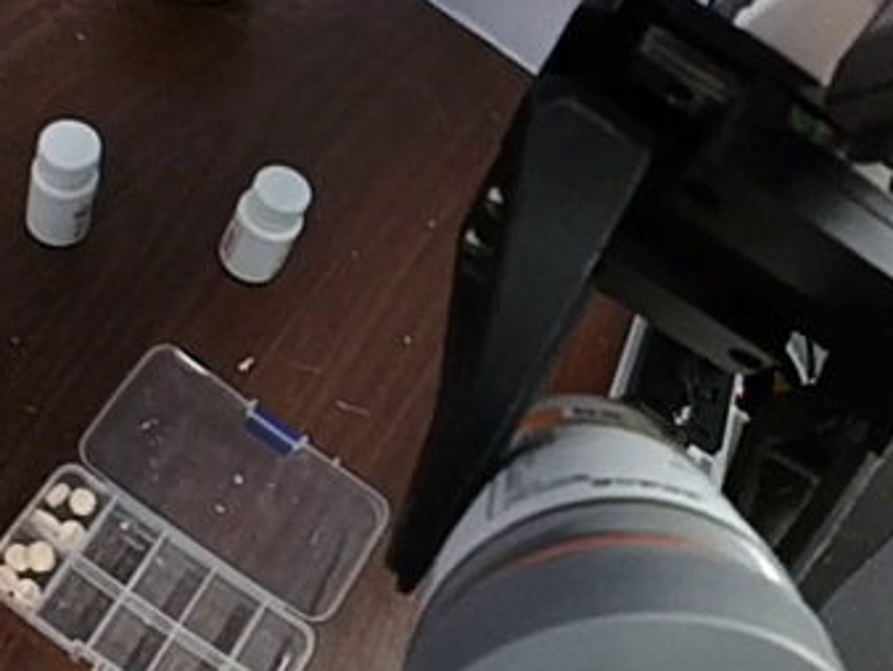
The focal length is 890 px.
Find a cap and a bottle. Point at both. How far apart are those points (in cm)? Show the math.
Cap: at (67, 157), depth ~ 35.1 cm
Bottle: at (270, 210), depth ~ 40.3 cm
Difference across the image ~ 8.5 cm
Depth difference = 40.3 - 35.1 = 5.2 cm
Straight-line distance = sqrt(difference across the image**2 + depth difference**2) = sqrt(8.5**2 + 5.2**2) = 10.0 cm
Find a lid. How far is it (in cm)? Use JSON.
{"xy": [207, 460], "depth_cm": 37.1}
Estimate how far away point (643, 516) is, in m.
0.095
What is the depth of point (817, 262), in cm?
14.4
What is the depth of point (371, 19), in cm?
62.0
